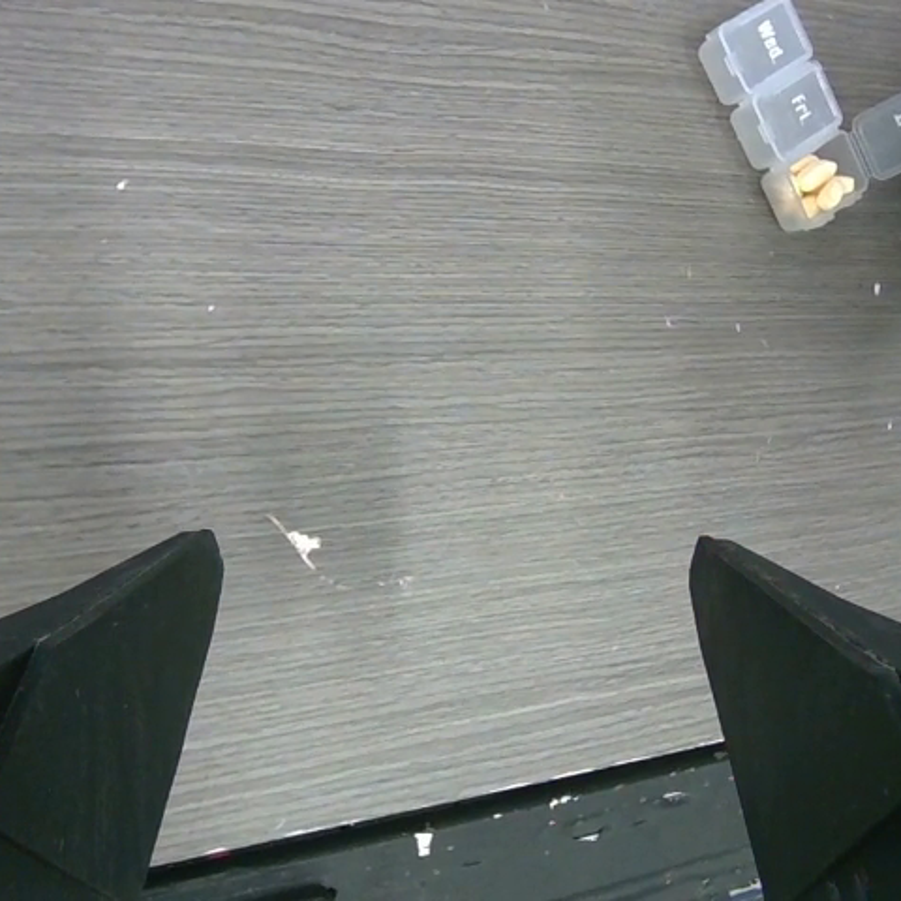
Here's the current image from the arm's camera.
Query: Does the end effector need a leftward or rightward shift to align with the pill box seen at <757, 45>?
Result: right
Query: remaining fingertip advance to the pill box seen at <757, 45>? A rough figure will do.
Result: 24 centimeters
